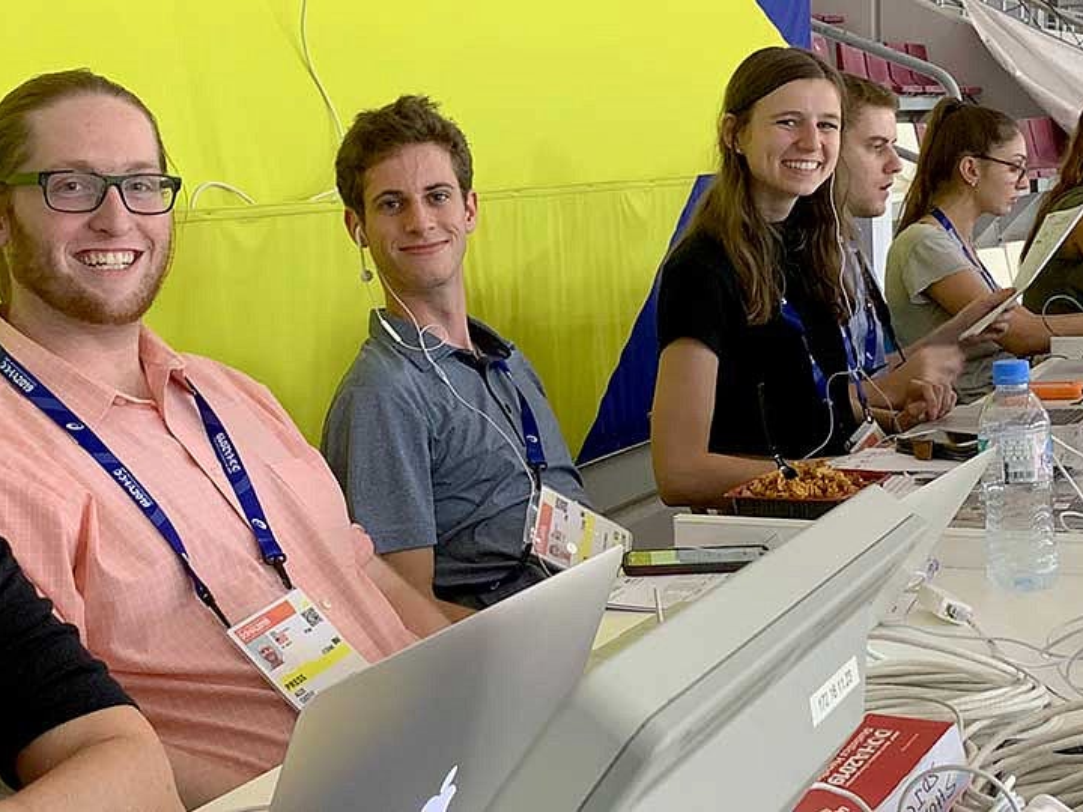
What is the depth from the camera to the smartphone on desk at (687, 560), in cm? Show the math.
Edge pixels: (623, 559), (767, 552)
True size across the view ≈ 16.6 cm
Size in the image = √((767 - 623)² + (559 - 552)²) = 144 px
Focal length ≈ 1720 px
Distance from the camera = focal length · true size / size in the image = 1720 · 16.6 / 144 = 198.3 cm
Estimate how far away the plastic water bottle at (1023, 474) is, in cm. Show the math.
Edge pixels: (1011, 357), (1026, 592)
True size across the view ≈ 29.1 cm
Size in the image = √((1026 - 1011)² + (592 - 357)²) = 235 px
Distance from the camera = focal length · true size / size in the image = 1720 · 29.1 / 235 = 213.0 cm
